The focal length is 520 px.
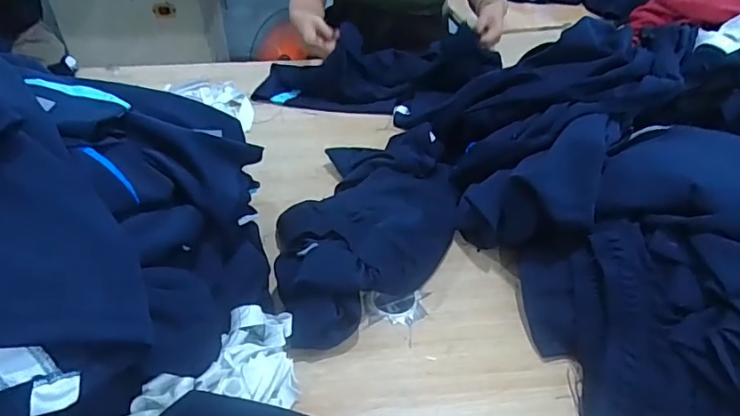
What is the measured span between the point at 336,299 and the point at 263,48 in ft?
5.191

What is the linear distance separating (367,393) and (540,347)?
0.203m

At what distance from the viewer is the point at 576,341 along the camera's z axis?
0.573 metres

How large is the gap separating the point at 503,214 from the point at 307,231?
24.4 centimetres

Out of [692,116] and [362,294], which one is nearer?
[362,294]

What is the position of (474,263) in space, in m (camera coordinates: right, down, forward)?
(0.138, 0.074, 0.695)

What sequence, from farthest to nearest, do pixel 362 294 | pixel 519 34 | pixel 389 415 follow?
pixel 519 34 > pixel 362 294 > pixel 389 415

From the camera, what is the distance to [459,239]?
28.61 inches

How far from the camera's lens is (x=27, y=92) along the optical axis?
47.0 cm

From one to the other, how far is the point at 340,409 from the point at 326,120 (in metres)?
0.563

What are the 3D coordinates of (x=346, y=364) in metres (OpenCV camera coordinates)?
(-0.026, 0.172, 0.577)

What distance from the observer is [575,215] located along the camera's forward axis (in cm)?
58.7

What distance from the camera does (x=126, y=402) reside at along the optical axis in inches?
18.73

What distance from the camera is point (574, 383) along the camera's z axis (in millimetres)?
560

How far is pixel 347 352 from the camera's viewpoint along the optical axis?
0.593 meters

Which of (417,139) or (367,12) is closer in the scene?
(417,139)

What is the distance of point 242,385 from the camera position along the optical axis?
0.502 m

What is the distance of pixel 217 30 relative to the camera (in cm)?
220.1

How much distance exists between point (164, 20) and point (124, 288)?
69.72 inches

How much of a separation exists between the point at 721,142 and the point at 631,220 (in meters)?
0.203

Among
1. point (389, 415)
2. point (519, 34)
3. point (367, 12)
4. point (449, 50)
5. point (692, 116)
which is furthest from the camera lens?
point (519, 34)

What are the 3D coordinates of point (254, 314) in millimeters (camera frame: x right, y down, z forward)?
(-125, 115, 570)

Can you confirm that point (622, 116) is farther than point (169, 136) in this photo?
Yes
